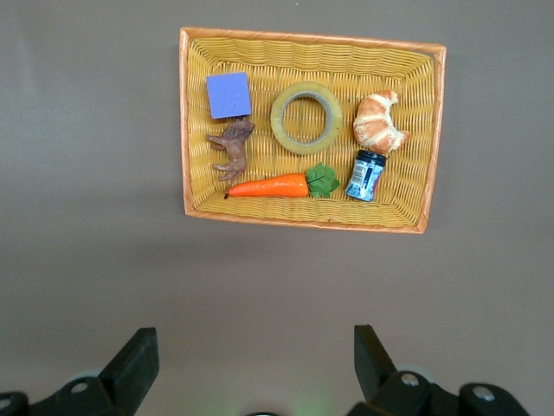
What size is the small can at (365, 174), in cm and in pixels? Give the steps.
True size ≈ 7.8 cm
Edges: (358, 198), (373, 152)
Size in the image = √((373 - 358)² + (198 - 152)²) = 48 px
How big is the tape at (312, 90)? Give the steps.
True size ≈ 11.0 cm
Edges: (306, 81), (306, 153)
Size in the image = 153 - 81 = 72 px
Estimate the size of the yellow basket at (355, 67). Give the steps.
True size ≈ 39.4 cm
Edges: (181, 123), (439, 138)
Size in the image = √((439 - 181)² + (138 - 123)²) = 258 px
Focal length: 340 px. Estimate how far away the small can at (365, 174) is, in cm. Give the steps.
Distance = focal length · true size / size in the image = 340 · 7.8 / 48 = 55.2 cm
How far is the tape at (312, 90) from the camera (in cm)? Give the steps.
Distance = focal length · true size / size in the image = 340 · 11.0 / 72 = 51.9 cm
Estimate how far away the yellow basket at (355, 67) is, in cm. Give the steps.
Distance = focal length · true size / size in the image = 340 · 39.4 / 258 = 51.9 cm
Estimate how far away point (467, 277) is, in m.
0.614
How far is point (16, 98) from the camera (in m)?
0.567
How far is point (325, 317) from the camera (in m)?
0.631
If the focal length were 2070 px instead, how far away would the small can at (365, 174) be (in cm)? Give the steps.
Distance = focal length · true size / size in the image = 2070 · 7.8 / 48 = 336.4 cm
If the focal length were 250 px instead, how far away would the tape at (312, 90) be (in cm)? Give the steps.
Distance = focal length · true size / size in the image = 250 · 11.0 / 72 = 38.2 cm
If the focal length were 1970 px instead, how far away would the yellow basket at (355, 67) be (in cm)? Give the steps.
Distance = focal length · true size / size in the image = 1970 · 39.4 / 258 = 300.8 cm
